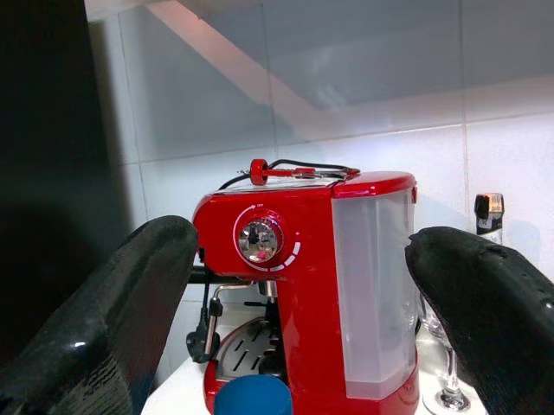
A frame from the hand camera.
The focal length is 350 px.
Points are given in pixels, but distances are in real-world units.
direct distance pixel 244,244–pixel 412,102 - 0.326m
direct distance pixel 235,263–pixel 305,273 - 0.076m
direct distance pixel 500,99–pixel 201,173 - 0.473m
distant one of pixel 201,173, pixel 305,273 - Pixel 201,173
pixel 258,324 compared to pixel 500,99, nearer - Pixel 500,99
